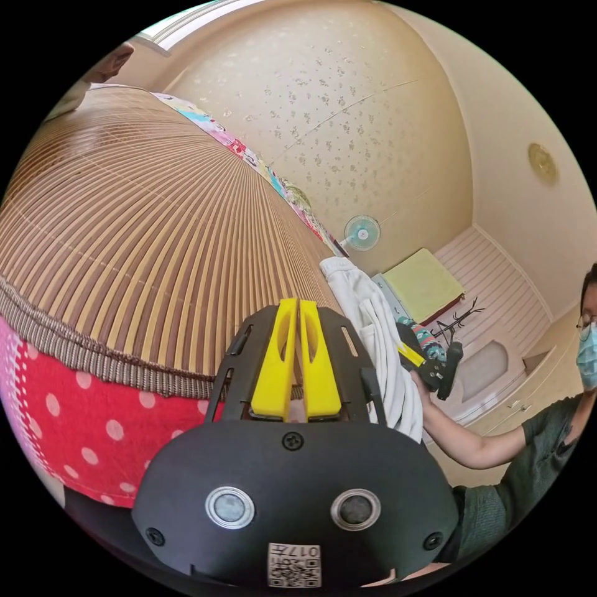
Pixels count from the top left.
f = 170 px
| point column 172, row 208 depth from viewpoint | 15 cm |
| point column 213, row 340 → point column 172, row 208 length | 16 cm |
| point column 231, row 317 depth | 14 cm |
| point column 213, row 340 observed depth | 12 cm |
